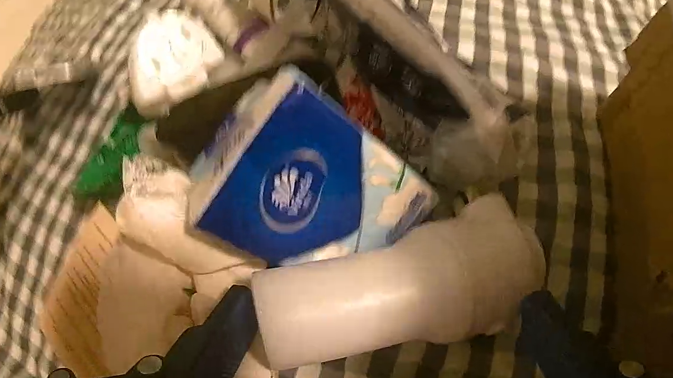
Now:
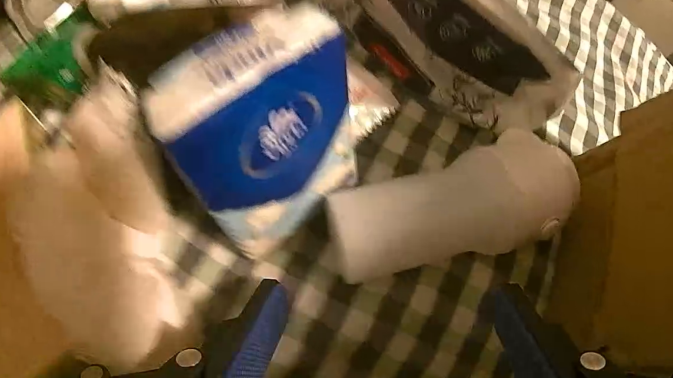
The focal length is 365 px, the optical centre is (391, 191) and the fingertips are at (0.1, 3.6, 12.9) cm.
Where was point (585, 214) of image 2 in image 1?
[623, 157]
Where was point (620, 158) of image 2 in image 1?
[635, 94]
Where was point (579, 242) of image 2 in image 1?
[625, 188]
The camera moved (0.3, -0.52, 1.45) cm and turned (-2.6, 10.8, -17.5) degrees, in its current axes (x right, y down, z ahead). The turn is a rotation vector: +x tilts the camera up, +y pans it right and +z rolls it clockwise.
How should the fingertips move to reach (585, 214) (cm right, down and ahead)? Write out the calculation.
In image 1: (623, 157)
Lens distortion: too large to triangulate
Estimated depth ≈ 15.0 cm
Right of the camera ≈ 8.9 cm
Down from the camera ≈ 1.1 cm
From the fingertips = (right, down, depth) - fingertips = (8.9, 1.1, 15.0) - (0.1, 3.6, 12.9) = (8.8, -2.5, 2.1) cm
Would closing now pinch that exact spot? no
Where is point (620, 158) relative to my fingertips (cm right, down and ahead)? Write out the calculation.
In image 1: (635, 94)
Lens distortion: too large to triangulate
Estimated depth ≈ 13.6 cm
Right of the camera ≈ 10.1 cm
Down from the camera ≈ -1.4 cm
From the fingertips = (right, down, depth) - fingertips = (10.1, -1.4, 13.6) - (0.1, 3.6, 12.9) = (10.0, -5.0, 0.7) cm
Would closing now pinch that exact spot? no
